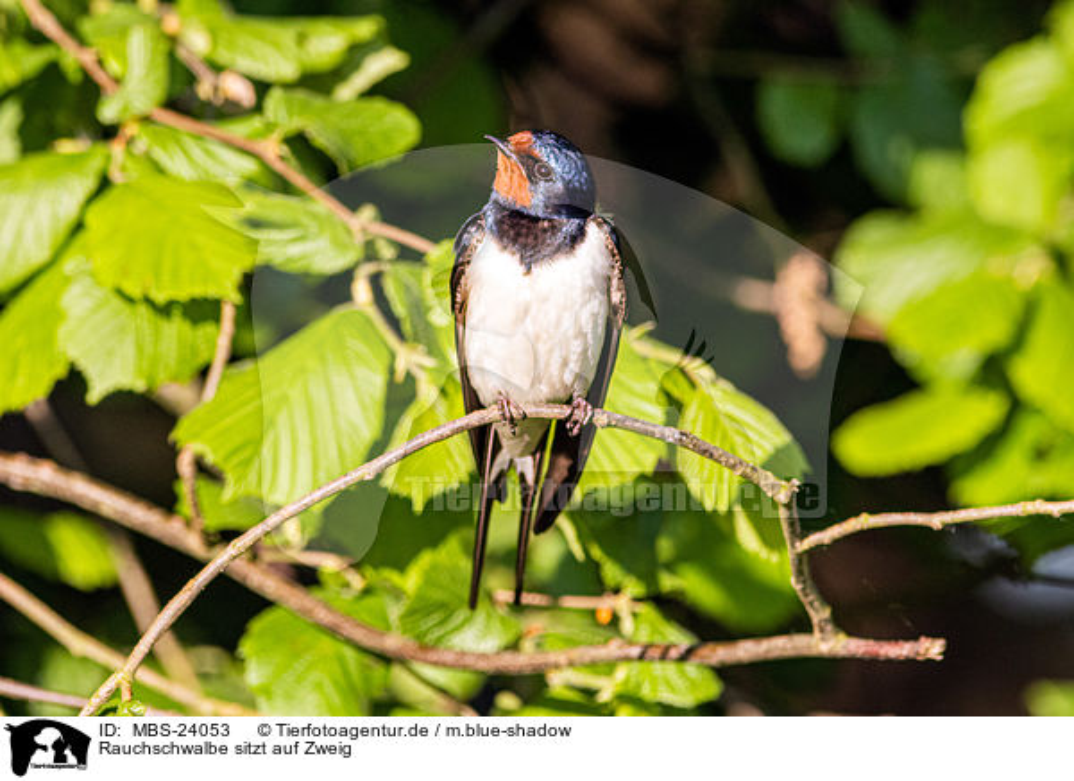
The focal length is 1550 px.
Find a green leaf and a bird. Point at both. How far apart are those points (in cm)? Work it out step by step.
Green leaf: at (296, 411), depth ~ 49.4 cm
Bird: at (534, 326), depth ~ 45.2 cm
Offset across the image ~ 8.0 cm
Depth offset = 49.4 - 45.2 = 4.2 cm
Straight-line distance = sqrt(offset across the image**2 + depth offset**2) = sqrt(8.0**2 + 4.2**2) = 9.0 cm
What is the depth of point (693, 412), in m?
0.457
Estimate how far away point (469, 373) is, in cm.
46.4
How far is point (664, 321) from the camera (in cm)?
47.9
